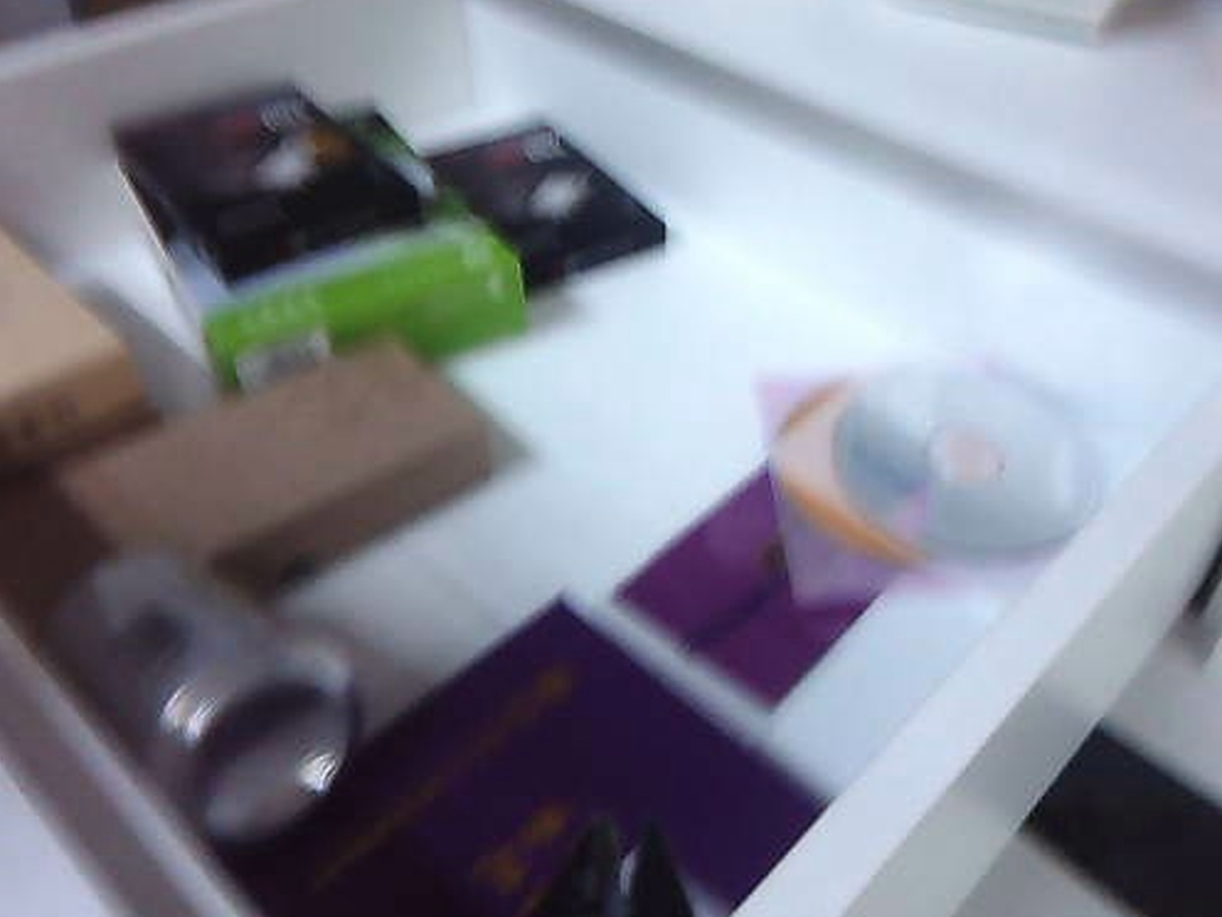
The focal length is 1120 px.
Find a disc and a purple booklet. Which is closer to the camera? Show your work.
Disc: pixel (964, 464), depth ≈ 50.1 cm
Purple booklet: pixel (718, 587), depth ≈ 44.6 cm
Depths: 44.6 < 50.1
Closer: purple booklet
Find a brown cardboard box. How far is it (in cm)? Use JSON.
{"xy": [262, 486], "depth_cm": 43.8}
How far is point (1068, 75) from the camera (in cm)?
47.9
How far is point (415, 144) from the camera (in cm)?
70.6
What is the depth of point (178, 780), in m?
0.306
